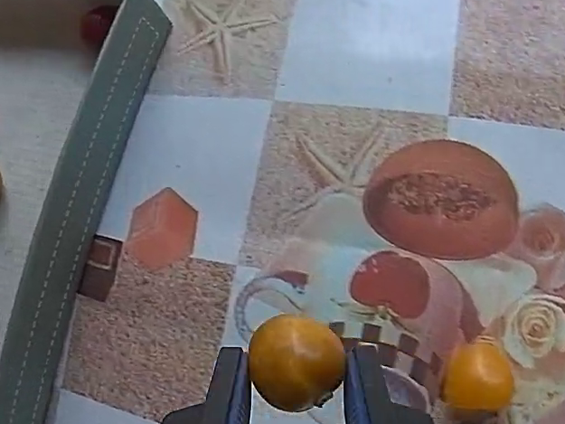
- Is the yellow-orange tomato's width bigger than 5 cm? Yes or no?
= No
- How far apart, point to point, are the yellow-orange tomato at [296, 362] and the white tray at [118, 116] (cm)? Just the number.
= 14.2
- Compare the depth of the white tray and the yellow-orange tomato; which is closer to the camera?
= yellow-orange tomato
